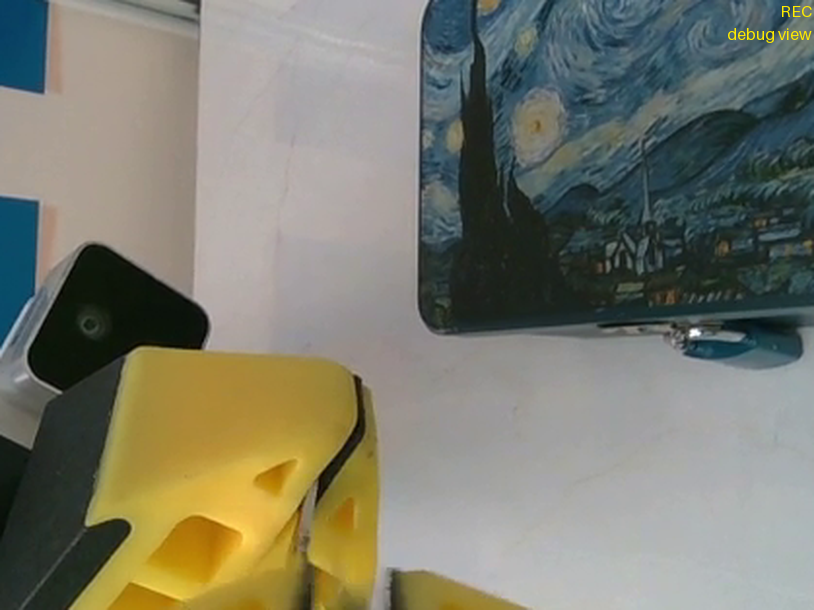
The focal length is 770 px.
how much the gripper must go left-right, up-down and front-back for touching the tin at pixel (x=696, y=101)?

3.3 inches right, 1.6 inches up, 4.8 inches forward

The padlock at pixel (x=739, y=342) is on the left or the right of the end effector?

right

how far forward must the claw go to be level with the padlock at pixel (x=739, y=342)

around 5.1 inches

